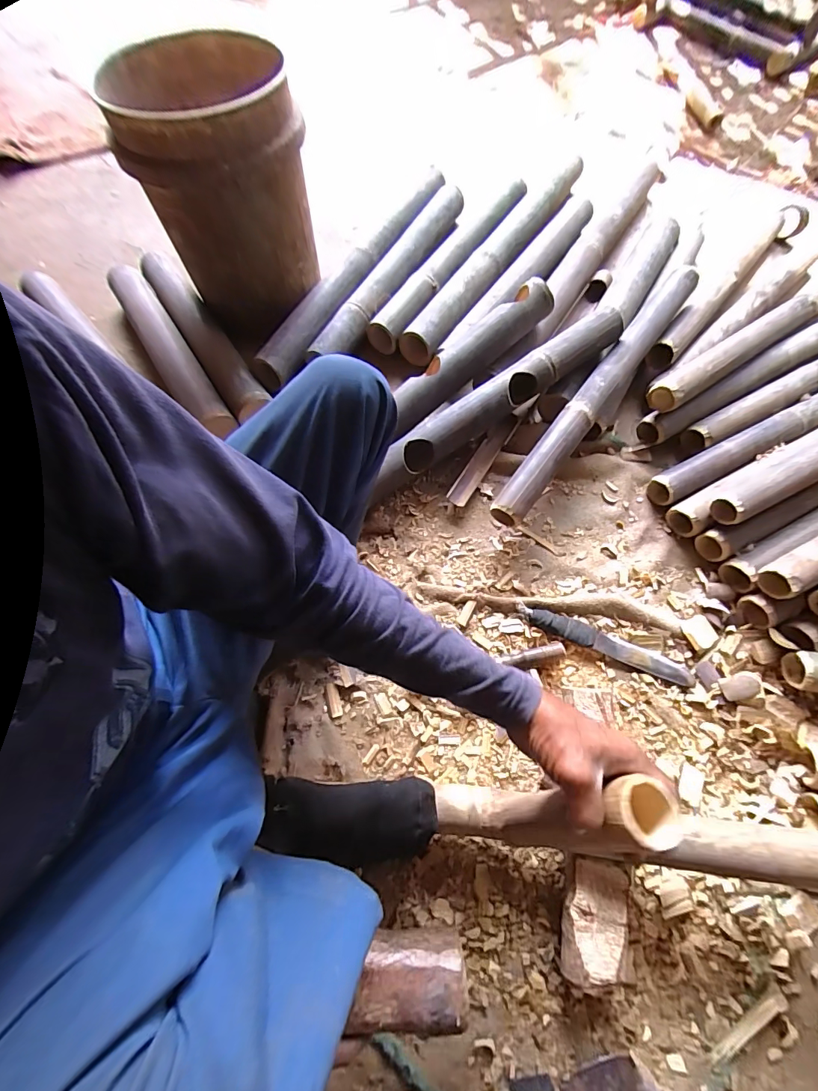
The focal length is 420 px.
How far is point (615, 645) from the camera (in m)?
0.645
